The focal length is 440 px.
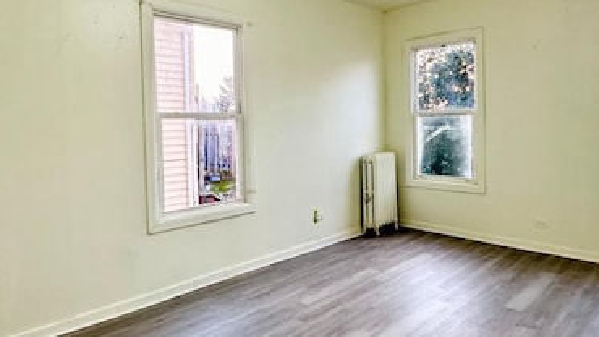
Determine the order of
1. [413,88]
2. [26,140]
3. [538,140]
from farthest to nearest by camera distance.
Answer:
[413,88] → [538,140] → [26,140]

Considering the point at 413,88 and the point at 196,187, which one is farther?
the point at 413,88

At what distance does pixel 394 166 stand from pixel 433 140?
53 centimetres

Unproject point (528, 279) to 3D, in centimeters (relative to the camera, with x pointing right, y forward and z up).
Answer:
(180, 340, -86)

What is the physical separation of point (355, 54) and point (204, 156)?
2148mm

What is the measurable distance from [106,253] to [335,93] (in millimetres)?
2631

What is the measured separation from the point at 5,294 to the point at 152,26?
6.24 ft

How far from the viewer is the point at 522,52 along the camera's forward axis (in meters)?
3.98

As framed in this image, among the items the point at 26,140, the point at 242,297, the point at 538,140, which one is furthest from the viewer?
the point at 538,140

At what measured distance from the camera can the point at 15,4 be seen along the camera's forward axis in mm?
2576

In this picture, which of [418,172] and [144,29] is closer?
[144,29]

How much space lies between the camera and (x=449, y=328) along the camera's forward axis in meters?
2.69

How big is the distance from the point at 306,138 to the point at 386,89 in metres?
1.44

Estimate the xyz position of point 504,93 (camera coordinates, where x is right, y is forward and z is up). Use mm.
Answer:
(2027, 4152, 748)

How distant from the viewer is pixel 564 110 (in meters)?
3.77

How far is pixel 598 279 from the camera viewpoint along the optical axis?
3.34 metres

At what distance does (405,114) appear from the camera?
4991 mm

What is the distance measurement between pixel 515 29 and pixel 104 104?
3644mm

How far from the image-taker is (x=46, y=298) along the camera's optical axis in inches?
111

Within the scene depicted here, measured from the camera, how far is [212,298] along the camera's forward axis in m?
3.30

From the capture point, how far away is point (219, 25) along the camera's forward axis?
3558 mm

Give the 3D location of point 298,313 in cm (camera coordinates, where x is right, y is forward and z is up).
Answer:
(0, 299, -95)

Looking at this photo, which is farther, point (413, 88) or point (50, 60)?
point (413, 88)
